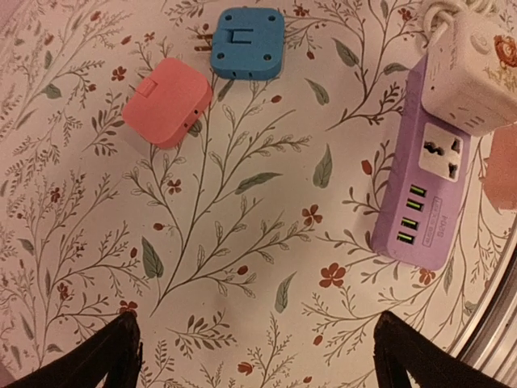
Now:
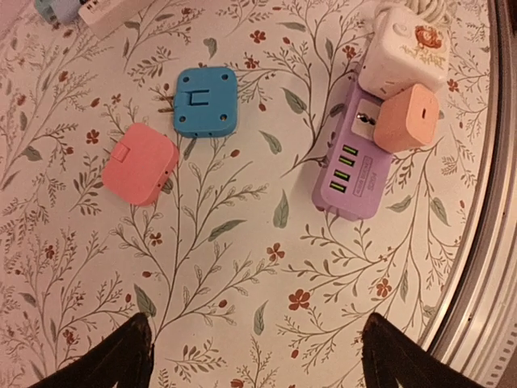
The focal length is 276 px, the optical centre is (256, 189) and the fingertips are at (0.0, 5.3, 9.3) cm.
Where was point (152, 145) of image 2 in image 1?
[182, 81]
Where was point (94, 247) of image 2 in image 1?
[104, 192]
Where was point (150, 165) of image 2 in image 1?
[178, 102]
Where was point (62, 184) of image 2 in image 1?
[79, 122]
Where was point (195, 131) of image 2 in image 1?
[234, 69]
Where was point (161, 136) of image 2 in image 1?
[194, 72]
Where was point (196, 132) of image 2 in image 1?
[235, 70]
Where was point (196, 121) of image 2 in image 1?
[236, 59]
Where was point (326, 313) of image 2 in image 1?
[361, 295]
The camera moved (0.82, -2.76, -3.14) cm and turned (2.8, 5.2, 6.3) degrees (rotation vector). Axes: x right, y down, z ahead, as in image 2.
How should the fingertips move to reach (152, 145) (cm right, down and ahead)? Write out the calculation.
In image 1: (182, 81)
Lens distortion: too large to triangulate
Depth ≈ 22.2 cm
Right of the camera ≈ -8.8 cm
Down from the camera ≈ -3.7 cm
From the fingertips = (right, down, depth) − fingertips = (-8.8, -3.7, 22.2) − (0.0, 5.3, 9.3) = (-8.8, -9.0, 12.9) cm
Between the fingers? no
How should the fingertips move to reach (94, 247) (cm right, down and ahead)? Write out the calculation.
In image 1: (104, 192)
Lens distortion: too large to triangulate
Depth ≈ 22.6 cm
Right of the camera ≈ -15.2 cm
Down from the camera ≈ 5.5 cm
From the fingertips = (right, down, depth) − fingertips = (-15.2, 5.5, 22.6) − (0.0, 5.3, 9.3) = (-15.2, 0.2, 13.3) cm
Between the fingers? no
